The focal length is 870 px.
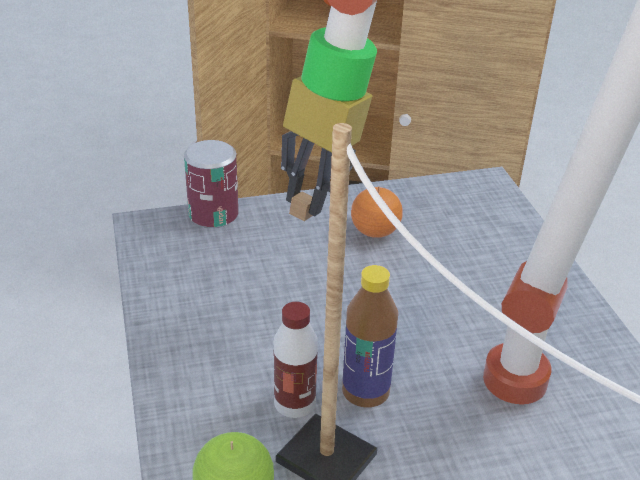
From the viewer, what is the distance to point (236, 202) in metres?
1.272

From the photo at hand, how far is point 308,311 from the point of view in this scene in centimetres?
92.1

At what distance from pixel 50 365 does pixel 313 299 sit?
1.096 meters

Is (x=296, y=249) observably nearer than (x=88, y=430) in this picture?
Yes

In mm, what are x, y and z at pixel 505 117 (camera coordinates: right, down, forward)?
(423, -279, 1980)

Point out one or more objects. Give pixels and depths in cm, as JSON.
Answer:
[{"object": "can", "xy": [211, 183], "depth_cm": 121.9}, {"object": "bottle", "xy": [370, 340], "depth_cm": 93.8}]

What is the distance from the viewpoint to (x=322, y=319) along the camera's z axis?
112.0cm

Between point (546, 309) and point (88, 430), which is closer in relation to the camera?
point (546, 309)

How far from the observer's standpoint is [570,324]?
3.691 feet

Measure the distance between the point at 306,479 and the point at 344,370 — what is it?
0.137 metres

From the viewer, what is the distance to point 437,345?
108.8 cm

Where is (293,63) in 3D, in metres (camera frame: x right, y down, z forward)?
(-0.070, -0.466, 2.292)

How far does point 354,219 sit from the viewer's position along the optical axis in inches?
48.87

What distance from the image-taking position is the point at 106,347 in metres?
2.081

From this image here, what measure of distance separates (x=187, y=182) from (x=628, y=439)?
67.2 cm

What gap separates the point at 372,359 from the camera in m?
0.956

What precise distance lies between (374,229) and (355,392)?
30.4cm

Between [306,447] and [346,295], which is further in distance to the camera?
[346,295]
